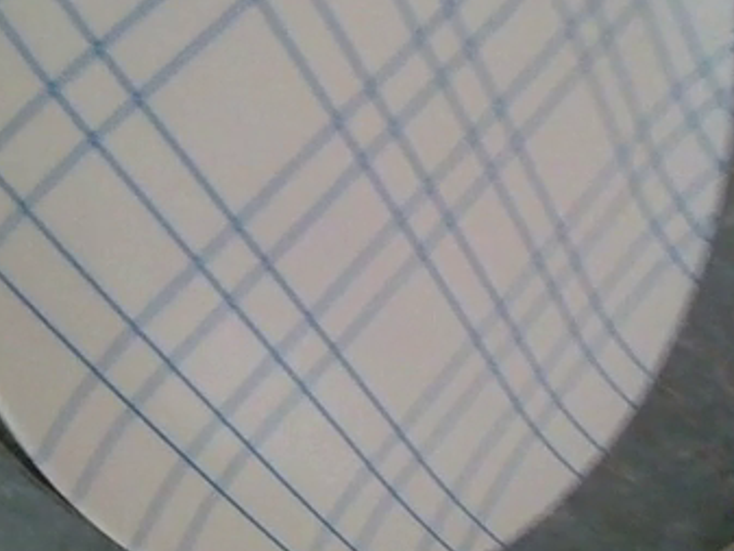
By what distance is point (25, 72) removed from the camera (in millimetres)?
154

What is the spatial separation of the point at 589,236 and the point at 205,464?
14.2cm

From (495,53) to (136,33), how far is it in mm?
104

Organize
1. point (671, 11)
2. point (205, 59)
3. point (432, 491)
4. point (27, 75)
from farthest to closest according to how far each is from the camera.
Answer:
point (671, 11) → point (432, 491) → point (205, 59) → point (27, 75)

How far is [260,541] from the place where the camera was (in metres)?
0.210

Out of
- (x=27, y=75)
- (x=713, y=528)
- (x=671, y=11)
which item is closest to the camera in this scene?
(x=27, y=75)

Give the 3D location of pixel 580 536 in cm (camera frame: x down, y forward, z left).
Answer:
(10.8, 35.3, -8.8)

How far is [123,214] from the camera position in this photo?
0.174m

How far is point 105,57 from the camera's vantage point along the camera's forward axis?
16.4cm

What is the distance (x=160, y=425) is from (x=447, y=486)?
0.099 m

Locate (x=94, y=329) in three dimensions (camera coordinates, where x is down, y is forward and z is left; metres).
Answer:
(0.011, 0.173, 0.056)

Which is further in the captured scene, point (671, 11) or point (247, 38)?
point (671, 11)

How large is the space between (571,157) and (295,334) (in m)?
0.107

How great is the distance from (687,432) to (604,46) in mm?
204

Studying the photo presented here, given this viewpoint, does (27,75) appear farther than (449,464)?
No

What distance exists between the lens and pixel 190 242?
7.30 inches

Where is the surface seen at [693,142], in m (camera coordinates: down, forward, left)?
(-0.045, 0.292, -0.110)

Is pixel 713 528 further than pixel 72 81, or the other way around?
pixel 713 528

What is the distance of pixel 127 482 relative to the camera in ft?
0.598

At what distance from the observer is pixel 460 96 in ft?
0.748

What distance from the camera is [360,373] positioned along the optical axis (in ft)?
0.737

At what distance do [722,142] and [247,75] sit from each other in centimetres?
18.6

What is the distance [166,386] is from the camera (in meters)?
0.188
